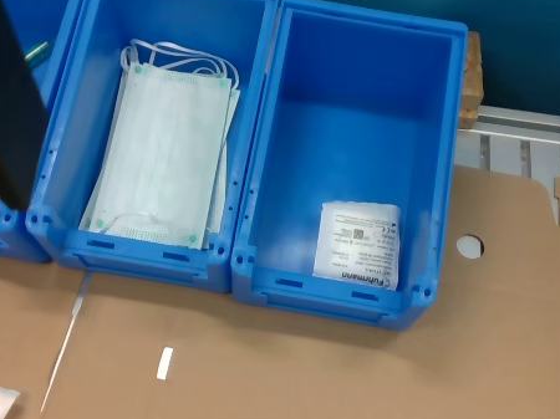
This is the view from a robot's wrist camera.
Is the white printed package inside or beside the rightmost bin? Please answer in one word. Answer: Inside
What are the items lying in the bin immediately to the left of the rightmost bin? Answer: They are disposable face masks with ear loops.
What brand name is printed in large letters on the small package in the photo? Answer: Fuhrmann
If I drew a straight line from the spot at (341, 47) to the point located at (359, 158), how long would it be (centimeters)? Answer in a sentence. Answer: I'd say 10.7 cm.
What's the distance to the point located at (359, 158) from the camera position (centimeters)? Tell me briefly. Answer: Around 70.5 cm.
